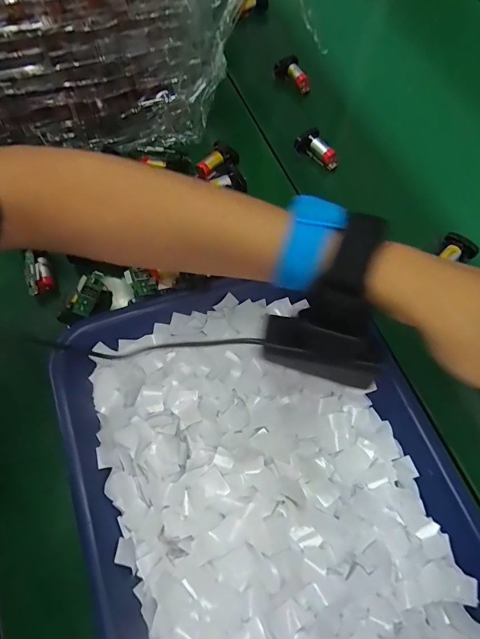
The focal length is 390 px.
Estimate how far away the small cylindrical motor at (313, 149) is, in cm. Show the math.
Endpoints: (302, 134), (332, 171)
Real size ≈ 5.4 cm
Size in pixels = sqrt((332 - 302)^2 + (171 - 134)^2) = 48 px
Distance from the camera = focal length * real size / size in pixels = 390 * 5.4 / 48 = 43.9 cm
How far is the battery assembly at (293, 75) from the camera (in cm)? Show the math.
Endpoints: (283, 57), (304, 95)
Real size ≈ 5.3 cm
Size in pixels = sqrt((304 - 283)^2 + (95 - 57)^2) = 43 px
Distance from the camera = focal length * real size / size in pixels = 390 * 5.3 / 43 = 48.1 cm
